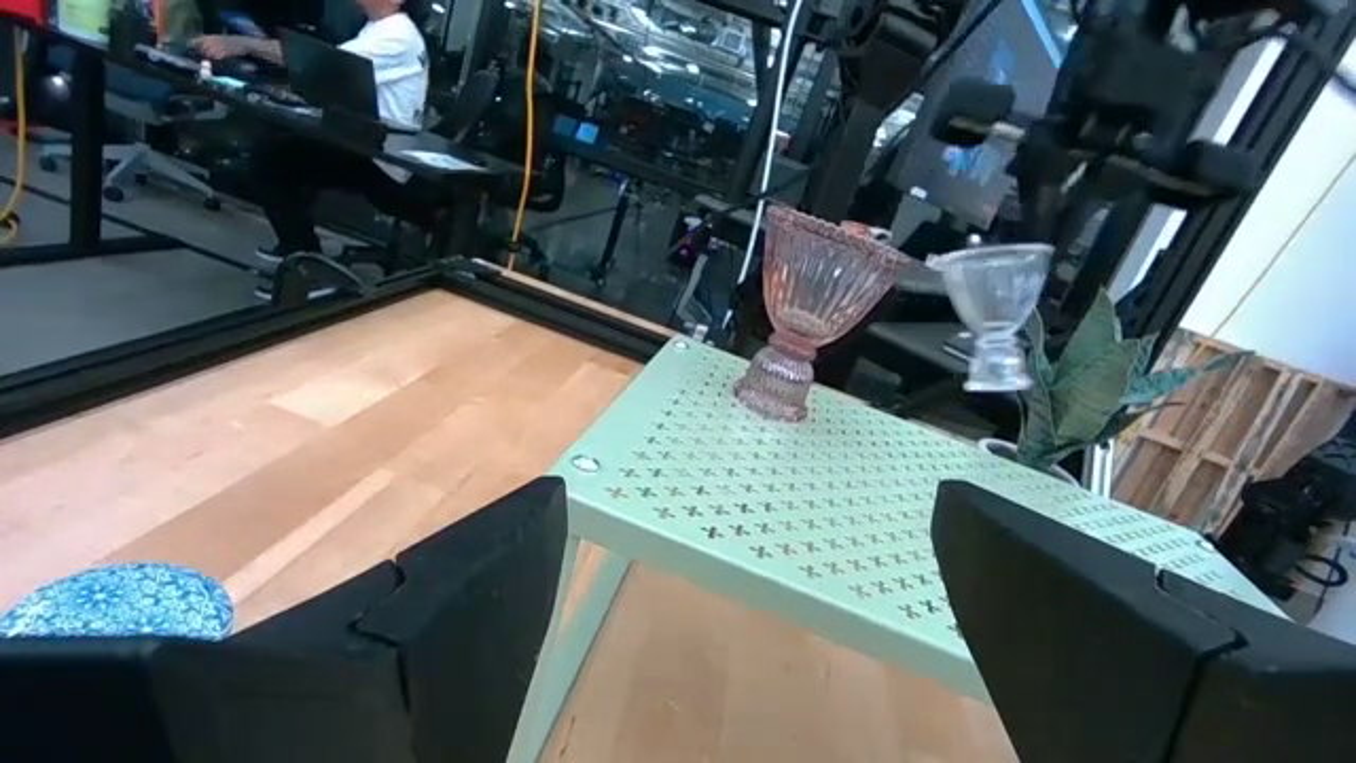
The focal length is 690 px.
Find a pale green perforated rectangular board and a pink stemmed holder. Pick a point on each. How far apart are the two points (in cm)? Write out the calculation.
Pale green perforated rectangular board: pixel (778, 509), depth ~ 24.0 cm
Pink stemmed holder: pixel (831, 272), depth ~ 29.8 cm
Gap in the image plane ~ 9.8 cm
Depth gap = 29.8 - 24.0 = 5.8 cm
Total distance = sqrt(gap in the image plane**2 + depth gap**2) = sqrt(9.8**2 + 5.8**2) = 11.4 cm
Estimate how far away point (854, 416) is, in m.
0.378
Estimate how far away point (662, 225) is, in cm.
298.7
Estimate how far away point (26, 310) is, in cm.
199.4
